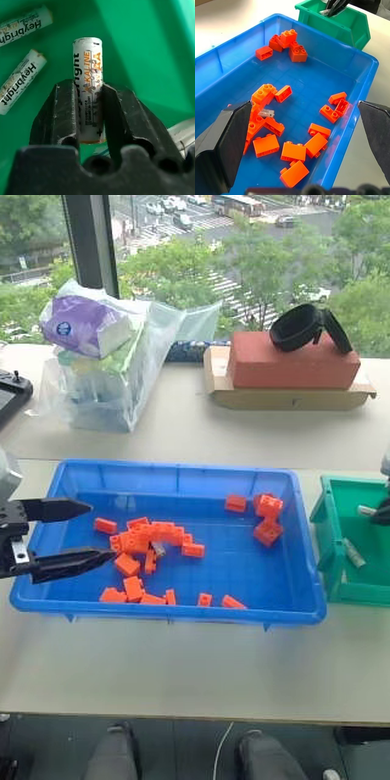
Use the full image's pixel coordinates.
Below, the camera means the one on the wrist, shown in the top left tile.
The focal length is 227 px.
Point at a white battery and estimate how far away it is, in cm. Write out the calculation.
Pixel: (87, 89)
Endpoints: (87, 37), (91, 142)
Span in the image = √((91 - 87)² + (142 - 37)²) = 105 px
Actual span ≈ 4.8 cm
Distance from the camera = focal length × actual span / span in the image = 227 × 4.8 / 105 = 10.4 cm
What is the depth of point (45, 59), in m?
0.166
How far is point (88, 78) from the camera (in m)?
0.101
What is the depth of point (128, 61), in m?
0.170
